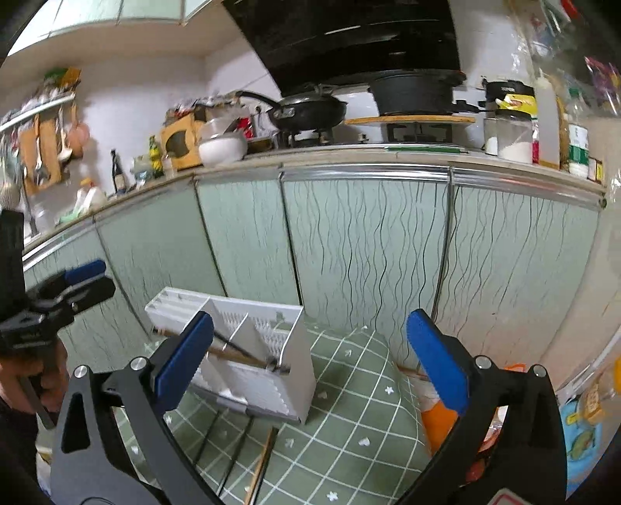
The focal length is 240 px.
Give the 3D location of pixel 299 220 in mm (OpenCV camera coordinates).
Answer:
(-26, -81, 688)

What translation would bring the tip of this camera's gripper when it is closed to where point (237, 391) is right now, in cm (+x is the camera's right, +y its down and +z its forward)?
(-10.0, 16.3, 14.8)

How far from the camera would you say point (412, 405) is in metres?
0.303

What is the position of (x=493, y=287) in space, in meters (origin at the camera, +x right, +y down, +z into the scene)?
(0.447, 0.096, 0.445)

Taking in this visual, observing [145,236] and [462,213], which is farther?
[145,236]

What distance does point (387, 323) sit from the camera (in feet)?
2.229

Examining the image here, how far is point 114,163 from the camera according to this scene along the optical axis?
923 millimetres

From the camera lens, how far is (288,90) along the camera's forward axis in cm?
103.5

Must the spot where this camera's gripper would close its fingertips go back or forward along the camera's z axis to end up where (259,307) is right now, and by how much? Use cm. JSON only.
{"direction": "forward", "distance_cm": 16.2}

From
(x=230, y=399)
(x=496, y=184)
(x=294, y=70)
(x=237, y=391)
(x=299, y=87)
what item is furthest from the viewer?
(x=299, y=87)

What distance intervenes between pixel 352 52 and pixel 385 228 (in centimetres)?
79.4

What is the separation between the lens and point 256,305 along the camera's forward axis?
0.954 ft

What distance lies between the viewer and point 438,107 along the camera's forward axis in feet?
1.784

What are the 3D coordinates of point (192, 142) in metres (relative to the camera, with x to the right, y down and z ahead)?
(-0.585, -0.532, 1.023)

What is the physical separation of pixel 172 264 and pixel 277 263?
44.4cm

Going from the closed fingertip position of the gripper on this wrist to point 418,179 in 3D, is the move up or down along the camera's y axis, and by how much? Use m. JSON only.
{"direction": "up", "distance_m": 0.186}

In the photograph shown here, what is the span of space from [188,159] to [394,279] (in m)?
1.126

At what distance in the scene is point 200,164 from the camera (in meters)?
1.070

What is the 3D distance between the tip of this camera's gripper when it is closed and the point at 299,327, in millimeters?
141

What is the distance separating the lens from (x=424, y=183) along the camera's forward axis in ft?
1.521

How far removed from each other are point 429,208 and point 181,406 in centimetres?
64.5

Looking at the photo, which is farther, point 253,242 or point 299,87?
point 299,87

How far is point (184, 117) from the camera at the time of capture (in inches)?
39.04

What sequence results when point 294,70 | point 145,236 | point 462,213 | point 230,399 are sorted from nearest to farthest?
1. point 230,399
2. point 462,213
3. point 145,236
4. point 294,70

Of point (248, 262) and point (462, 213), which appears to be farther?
point (248, 262)

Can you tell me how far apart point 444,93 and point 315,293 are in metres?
0.781

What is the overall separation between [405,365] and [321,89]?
39.78 inches
